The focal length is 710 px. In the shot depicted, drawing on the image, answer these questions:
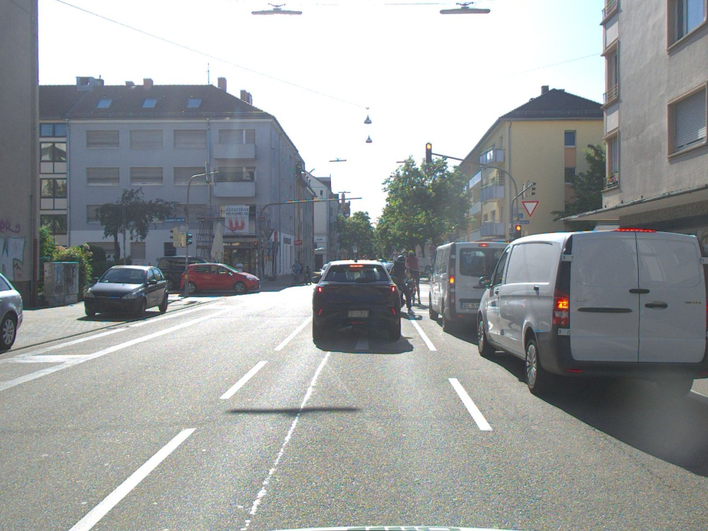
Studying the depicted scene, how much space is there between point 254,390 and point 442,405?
2.26 m

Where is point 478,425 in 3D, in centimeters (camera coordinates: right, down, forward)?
(118, 144, 675)

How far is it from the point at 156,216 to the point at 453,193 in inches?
993

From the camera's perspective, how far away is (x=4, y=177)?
2168 centimetres

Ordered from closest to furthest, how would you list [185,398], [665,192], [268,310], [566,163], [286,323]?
[185,398]
[286,323]
[665,192]
[268,310]
[566,163]

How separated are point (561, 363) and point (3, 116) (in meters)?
19.7

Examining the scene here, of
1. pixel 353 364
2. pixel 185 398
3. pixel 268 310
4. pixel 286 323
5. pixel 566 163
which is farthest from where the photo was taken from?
pixel 566 163

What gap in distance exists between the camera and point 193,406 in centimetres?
769

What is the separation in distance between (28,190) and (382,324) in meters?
14.6

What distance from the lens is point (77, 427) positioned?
6.81 meters

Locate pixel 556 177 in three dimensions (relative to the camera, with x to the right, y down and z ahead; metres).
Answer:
(15.91, -6.56, 55.80)

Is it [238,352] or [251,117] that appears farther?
[251,117]

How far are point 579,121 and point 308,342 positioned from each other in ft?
156

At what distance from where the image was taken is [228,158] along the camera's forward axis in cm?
5567

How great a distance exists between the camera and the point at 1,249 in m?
21.5

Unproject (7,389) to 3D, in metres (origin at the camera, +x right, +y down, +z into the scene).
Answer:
(-4.38, 1.50, 9.13)

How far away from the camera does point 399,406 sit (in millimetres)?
7596

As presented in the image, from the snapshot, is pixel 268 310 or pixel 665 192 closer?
pixel 665 192

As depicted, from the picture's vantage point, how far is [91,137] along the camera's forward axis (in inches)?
2245

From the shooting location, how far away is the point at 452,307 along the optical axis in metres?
15.4

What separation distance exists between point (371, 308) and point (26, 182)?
48.7 ft

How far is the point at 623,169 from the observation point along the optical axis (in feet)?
74.6

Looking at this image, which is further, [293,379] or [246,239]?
[246,239]
